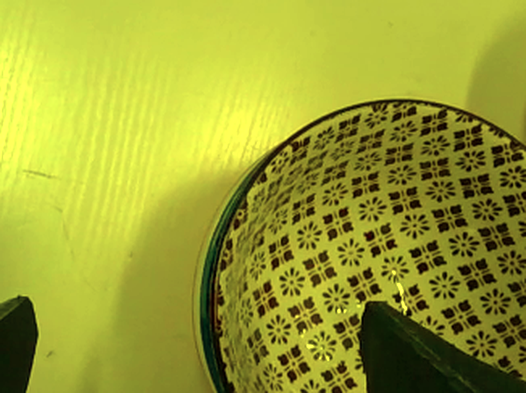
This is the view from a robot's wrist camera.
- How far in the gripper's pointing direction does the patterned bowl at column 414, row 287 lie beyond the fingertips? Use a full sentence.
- For the fingertips to be even with the patterned bowl at column 414, row 287, the arm must advance 4.6 centimeters.
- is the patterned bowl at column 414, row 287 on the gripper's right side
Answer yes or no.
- yes
